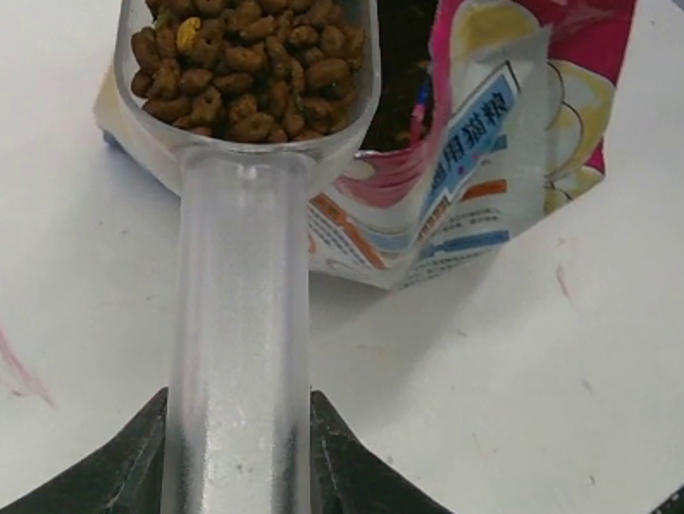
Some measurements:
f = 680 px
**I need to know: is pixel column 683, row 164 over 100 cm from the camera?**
No.

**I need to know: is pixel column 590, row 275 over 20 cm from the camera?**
Yes.

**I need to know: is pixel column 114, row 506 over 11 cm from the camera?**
No.

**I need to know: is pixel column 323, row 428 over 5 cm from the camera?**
Yes.

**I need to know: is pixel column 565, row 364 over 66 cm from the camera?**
No.

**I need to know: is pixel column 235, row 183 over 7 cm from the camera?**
Yes.

